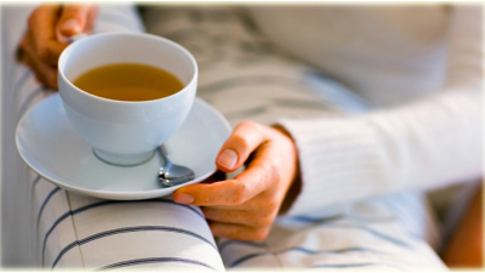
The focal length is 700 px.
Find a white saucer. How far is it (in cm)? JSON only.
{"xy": [101, 176], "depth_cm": 50.8}
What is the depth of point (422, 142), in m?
0.69
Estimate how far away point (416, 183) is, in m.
0.70
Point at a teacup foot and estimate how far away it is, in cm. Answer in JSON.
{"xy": [123, 158], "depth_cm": 51.9}
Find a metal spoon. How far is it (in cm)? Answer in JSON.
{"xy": [172, 170], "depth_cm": 51.8}
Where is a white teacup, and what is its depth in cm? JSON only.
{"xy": [121, 117], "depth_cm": 47.8}
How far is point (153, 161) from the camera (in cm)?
53.3
